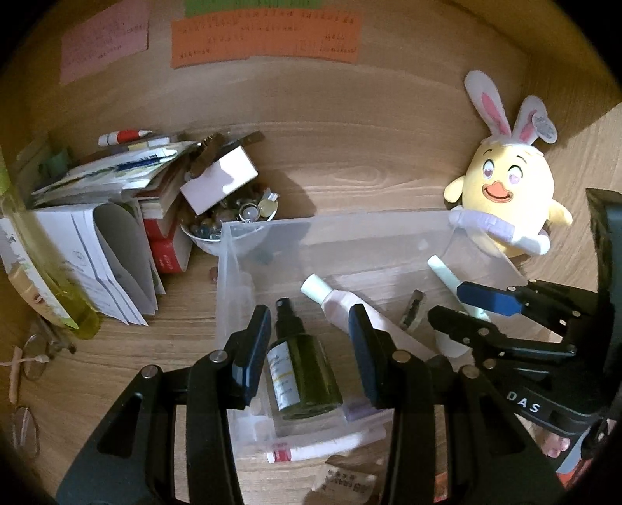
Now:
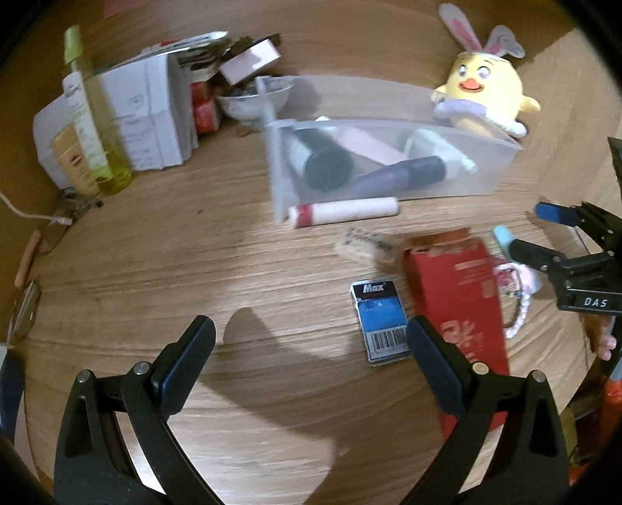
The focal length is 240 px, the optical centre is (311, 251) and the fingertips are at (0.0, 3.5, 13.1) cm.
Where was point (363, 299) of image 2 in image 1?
out of view
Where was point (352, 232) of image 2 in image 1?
[329, 476]
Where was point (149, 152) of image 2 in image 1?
[110, 306]
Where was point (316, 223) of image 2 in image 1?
[295, 460]
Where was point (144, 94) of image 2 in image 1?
[83, 253]
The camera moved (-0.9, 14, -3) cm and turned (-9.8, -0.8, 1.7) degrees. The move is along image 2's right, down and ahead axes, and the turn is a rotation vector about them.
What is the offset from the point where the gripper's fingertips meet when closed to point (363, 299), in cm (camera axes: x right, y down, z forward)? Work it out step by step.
Same point in image 1: out of view, so can't triangulate
Depth ≈ 13.0 cm
Right of the camera = (x - centre x) * depth / focal length = (363 - 311) * 13.0 / 240 = 2.8 cm
Down from the camera = (y - centre y) * depth / focal length = (299 - 251) * 13.0 / 240 = 2.6 cm
Offset = (right, down, depth) - fingertips = (2.8, 2.6, 13.0) - (0.0, 3.5, 13.1) = (2.8, -0.9, -0.1) cm
Would closing now pinch that exact spot? maybe
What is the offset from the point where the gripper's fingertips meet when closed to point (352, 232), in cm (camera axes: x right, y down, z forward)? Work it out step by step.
Same point in image 1: (329, 476)
Lens distortion: too large to triangulate
Depth ≈ 15.8 cm
Right of the camera = (x - centre x) * depth / focal length = (352 - 311) * 15.8 / 240 = 2.7 cm
Down from the camera = (y - centre y) * depth / focal length = (232 - 251) * 15.8 / 240 = -1.3 cm
Offset = (right, down, depth) - fingertips = (2.7, -1.3, 15.8) - (0.0, 3.5, 13.1) = (2.7, -4.8, 2.7) cm
Would closing now pinch that exact spot? no
